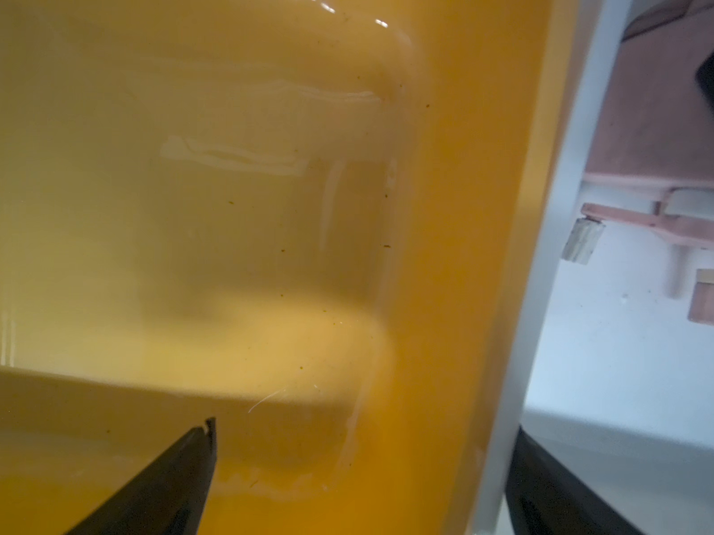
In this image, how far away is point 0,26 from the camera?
0.115m

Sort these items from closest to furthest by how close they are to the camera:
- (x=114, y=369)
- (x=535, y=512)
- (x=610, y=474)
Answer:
(x=535, y=512) < (x=114, y=369) < (x=610, y=474)

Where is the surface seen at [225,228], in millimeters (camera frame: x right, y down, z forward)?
(-59, -16, 133)

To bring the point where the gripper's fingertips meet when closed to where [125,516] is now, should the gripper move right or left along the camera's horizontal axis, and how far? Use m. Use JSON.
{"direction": "left", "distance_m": 0.046}

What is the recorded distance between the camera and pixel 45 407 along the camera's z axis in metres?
0.127

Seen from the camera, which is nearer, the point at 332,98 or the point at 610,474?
the point at 332,98

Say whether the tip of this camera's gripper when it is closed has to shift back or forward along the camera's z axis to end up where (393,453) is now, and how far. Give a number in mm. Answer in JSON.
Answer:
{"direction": "forward", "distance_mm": 25}

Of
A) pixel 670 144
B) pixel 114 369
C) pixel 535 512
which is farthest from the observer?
pixel 114 369

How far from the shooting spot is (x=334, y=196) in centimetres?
13.9

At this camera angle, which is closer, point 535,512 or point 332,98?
point 535,512

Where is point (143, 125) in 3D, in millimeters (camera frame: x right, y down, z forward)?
(-90, -56, 125)

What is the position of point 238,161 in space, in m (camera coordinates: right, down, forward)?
(-0.052, -0.044, 0.132)

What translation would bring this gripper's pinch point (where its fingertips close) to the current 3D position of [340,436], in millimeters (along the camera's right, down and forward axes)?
(-6, 27, 53)

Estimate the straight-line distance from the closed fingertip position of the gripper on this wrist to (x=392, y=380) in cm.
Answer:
4.2

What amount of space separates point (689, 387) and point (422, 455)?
18.1cm

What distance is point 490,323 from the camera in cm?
8.2

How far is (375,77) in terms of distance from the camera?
0.137 m

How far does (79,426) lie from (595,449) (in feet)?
0.857

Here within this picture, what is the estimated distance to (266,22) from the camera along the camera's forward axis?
0.422 ft

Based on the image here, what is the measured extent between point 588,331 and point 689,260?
0.217ft

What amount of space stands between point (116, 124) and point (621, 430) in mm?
289

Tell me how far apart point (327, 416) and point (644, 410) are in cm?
17.7

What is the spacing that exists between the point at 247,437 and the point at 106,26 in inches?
6.93

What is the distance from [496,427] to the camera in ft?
0.265

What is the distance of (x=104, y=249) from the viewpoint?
0.126m

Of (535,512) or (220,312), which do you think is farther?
(220,312)

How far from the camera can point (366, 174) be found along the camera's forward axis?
141 mm
